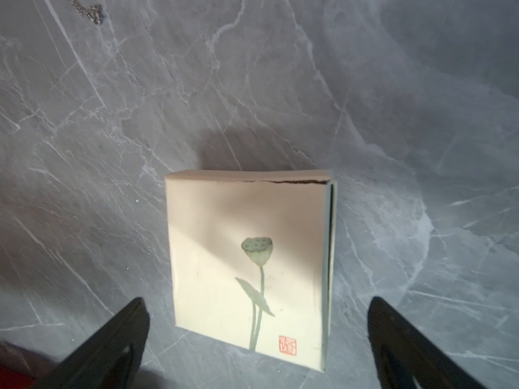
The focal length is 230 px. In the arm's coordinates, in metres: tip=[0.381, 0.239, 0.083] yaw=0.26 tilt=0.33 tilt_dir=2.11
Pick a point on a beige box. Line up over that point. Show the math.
Beige box: at (251, 224)
Spot straight below the gripper: (262, 279)
Offset right in the image: about -0.005 m
Offset up in the image: about 0.026 m
Image right, in the arm's axes = (cos(yaw), sin(yaw)) = (cos(0.26), sin(0.26)) = (0.966, 0.257)
Image up, in the arm's axes = (-sin(yaw), cos(yaw)) = (-0.257, 0.966)
Move = offset right * image right + offset up * image up = -0.005 * (0.966, 0.257) + 0.026 * (-0.257, 0.966) = (-0.012, 0.024) m
New position = tip + move = (0.381, 0.239) + (-0.012, 0.024) = (0.369, 0.263) m
Distance to move = sqrt((-0.012)^2 + 0.024^2) = 0.027 m
Lined up before the move (within 0.02 m)? 0.027 >= 0.02, so no
